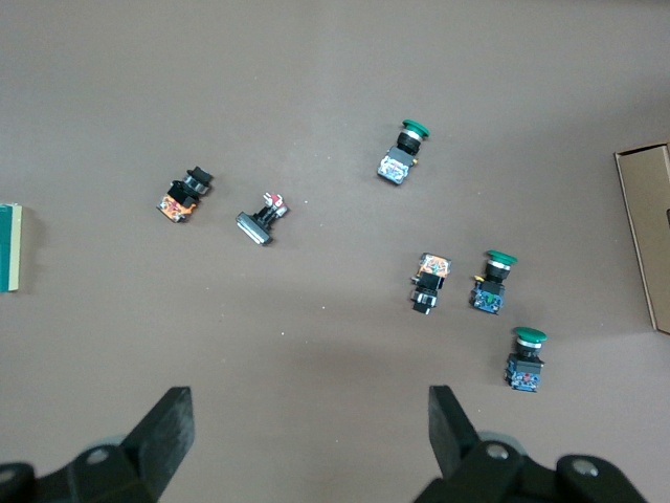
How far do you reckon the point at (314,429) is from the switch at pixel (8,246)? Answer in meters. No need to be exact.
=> Straight line: 0.49 meters.
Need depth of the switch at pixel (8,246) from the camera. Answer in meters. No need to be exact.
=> The depth is 0.55 meters.
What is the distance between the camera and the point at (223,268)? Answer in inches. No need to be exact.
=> I'd say 22 inches.
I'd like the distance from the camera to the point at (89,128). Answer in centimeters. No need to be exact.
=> About 56 centimeters.
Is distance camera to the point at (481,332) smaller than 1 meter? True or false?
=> True
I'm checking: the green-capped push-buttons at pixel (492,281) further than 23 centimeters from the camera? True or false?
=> True
